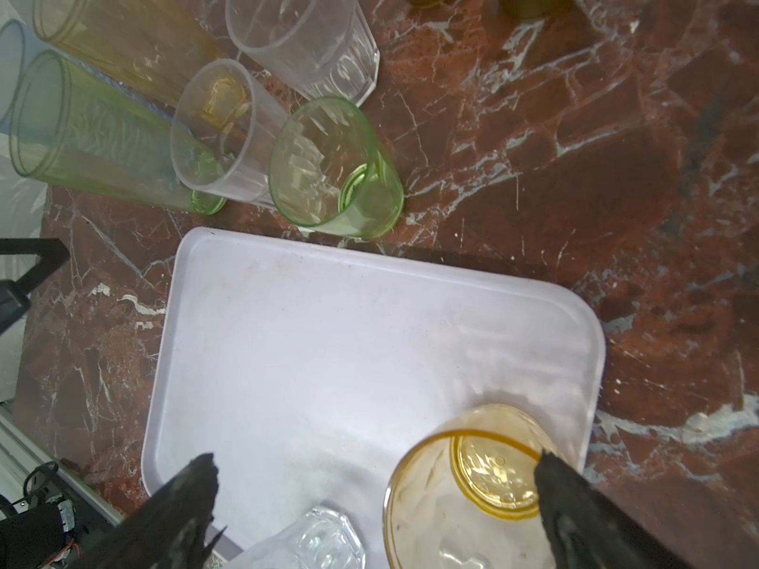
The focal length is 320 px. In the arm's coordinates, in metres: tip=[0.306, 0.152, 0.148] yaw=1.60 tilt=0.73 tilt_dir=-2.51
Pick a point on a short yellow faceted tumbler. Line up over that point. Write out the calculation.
Short yellow faceted tumbler: pixel (462, 506)
Spot straight below the gripper: (466, 390)
Error right in the picture: about -0.004 m
Error up in the picture: about -0.069 m
Picture right, in the arm's axes = (cos(yaw), sin(yaw)) = (cos(1.60), sin(1.60)) = (-0.029, 1.000)
Picture up, in the arm's axes = (-sin(yaw), cos(yaw)) = (-1.000, -0.029)
Move = error right * picture right + error up * picture up = -0.004 * (-0.029, 1.000) + (-0.069) * (-1.000, -0.029) = (0.069, -0.002) m
New position = tip + move = (0.306, 0.152) + (0.069, -0.002) = (0.375, 0.150) m
Distance to move = sqrt(0.069^2 + (-0.002)^2) = 0.069 m
Already lined up (within 0.02 m)? 0.069 >= 0.02, so no
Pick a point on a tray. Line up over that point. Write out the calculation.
Tray: pixel (326, 350)
Spot straight below the gripper: (466, 390)
Error right in the picture: about -0.112 m
Error up in the picture: about 0.021 m
Picture right, in the arm's axes = (cos(yaw), sin(yaw)) = (cos(1.60), sin(1.60)) = (-0.029, 1.000)
Picture up, in the arm's axes = (-sin(yaw), cos(yaw)) = (-1.000, -0.029)
Move = error right * picture right + error up * picture up = -0.112 * (-0.029, 1.000) + 0.021 * (-1.000, -0.029) = (-0.018, -0.113) m
New position = tip + move = (0.306, 0.152) + (-0.018, -0.113) = (0.288, 0.039) m
Distance to move = sqrt((-0.018)^2 + (-0.113)^2) = 0.114 m
Already lined up (within 0.02 m)? 0.114 >= 0.02, so no
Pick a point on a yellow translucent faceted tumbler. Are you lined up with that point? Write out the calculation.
Yellow translucent faceted tumbler: pixel (143, 40)
Spot straight below the gripper: (466, 390)
Error right in the picture: about -0.210 m
Error up in the picture: about 0.238 m
Picture right, in the arm's axes = (cos(yaw), sin(yaw)) = (cos(1.60), sin(1.60)) = (-0.029, 1.000)
Picture up, in the arm's axes = (-sin(yaw), cos(yaw)) = (-1.000, -0.029)
Move = error right * picture right + error up * picture up = -0.210 * (-0.029, 1.000) + 0.238 * (-1.000, -0.029) = (-0.232, -0.217) m
New position = tip + move = (0.306, 0.152) + (-0.232, -0.217) = (0.074, -0.065) m
Distance to move = sqrt((-0.232)^2 + (-0.217)^2) = 0.318 m
Lined up (within 0.02 m)? 0.318 >= 0.02, so no
